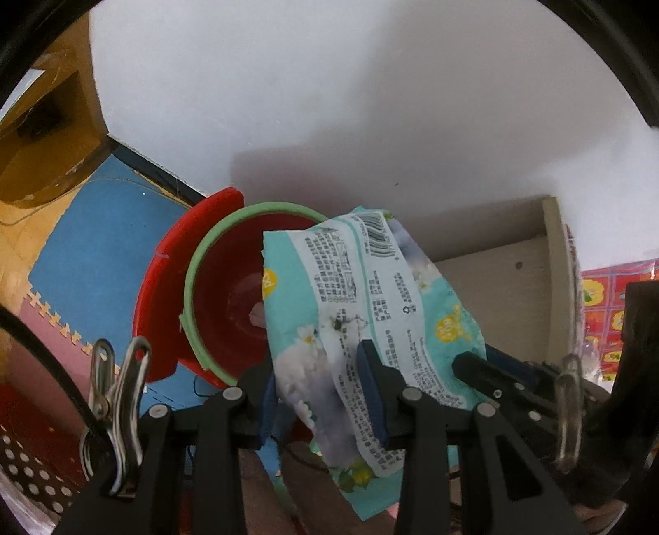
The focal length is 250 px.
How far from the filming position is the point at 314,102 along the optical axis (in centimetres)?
26.5

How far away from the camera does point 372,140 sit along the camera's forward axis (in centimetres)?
28.8

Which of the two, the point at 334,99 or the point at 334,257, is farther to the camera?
the point at 334,99

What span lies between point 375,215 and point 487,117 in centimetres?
19.0

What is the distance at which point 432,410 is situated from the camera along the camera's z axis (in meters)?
0.07

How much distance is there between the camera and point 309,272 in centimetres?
12.0

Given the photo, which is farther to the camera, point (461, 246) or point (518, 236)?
point (461, 246)

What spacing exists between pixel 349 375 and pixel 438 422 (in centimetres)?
5.4

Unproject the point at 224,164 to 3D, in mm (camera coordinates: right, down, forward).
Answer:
(-197, -241, 460)

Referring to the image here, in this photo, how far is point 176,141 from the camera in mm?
433

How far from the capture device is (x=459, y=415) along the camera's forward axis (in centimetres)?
6.8

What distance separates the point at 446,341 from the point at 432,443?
0.11m

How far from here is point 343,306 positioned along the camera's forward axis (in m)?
0.12

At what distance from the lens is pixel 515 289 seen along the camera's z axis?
257 mm

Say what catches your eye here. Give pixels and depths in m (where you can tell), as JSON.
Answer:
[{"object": "pale cream panel", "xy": [506, 288], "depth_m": 0.270}, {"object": "red bucket", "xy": [222, 296]}]

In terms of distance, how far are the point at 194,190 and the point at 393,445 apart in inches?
28.17

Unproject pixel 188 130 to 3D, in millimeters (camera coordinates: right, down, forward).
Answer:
(-260, -298, 387)

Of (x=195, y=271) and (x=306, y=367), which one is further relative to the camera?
(x=195, y=271)
